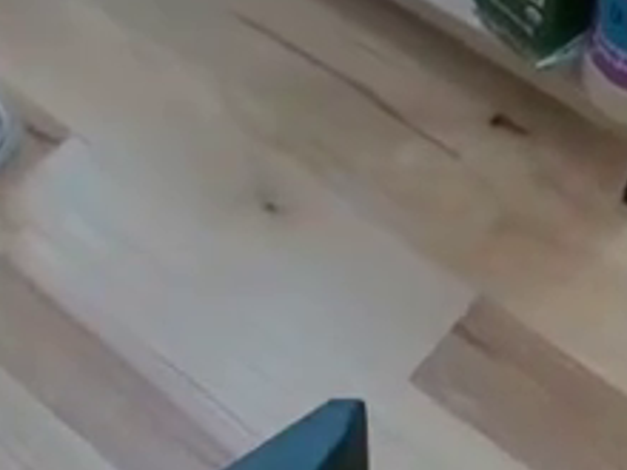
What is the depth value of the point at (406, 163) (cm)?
It's 38.0 centimetres away.
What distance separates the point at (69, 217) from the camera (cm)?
That's 38.8 centimetres.
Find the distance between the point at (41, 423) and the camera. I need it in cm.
The camera is 34.5 centimetres from the point at (41, 423).
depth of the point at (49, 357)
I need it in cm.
About 35.8 centimetres from the camera.
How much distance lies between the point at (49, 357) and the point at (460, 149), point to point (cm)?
Around 17.7 centimetres.
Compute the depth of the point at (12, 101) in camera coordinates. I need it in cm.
Looks like 42.3 centimetres.
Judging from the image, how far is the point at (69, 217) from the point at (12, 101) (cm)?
About 6.8 centimetres.
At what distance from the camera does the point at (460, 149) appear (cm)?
The point at (460, 149) sits about 38.0 centimetres away.
